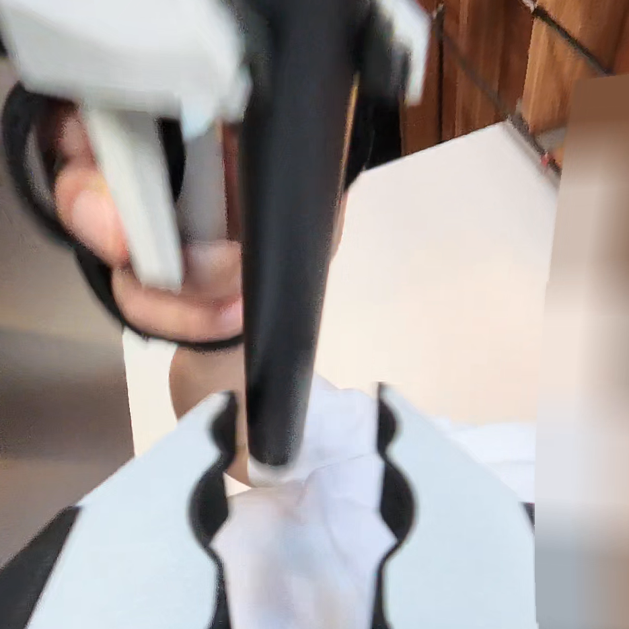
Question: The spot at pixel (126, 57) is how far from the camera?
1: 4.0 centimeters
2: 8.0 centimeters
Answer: 2

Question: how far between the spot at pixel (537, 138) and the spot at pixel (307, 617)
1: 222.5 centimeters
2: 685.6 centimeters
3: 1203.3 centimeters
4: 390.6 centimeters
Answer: 4

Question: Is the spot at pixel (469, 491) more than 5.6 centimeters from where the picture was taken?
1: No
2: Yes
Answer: 2

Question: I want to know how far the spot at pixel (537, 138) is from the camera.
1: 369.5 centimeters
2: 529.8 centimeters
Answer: 1

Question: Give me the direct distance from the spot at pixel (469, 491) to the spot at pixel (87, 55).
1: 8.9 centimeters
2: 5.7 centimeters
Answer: 1

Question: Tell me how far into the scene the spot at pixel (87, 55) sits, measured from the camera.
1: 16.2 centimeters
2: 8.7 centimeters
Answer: 2

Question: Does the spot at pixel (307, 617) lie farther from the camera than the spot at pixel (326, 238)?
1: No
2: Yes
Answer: 2

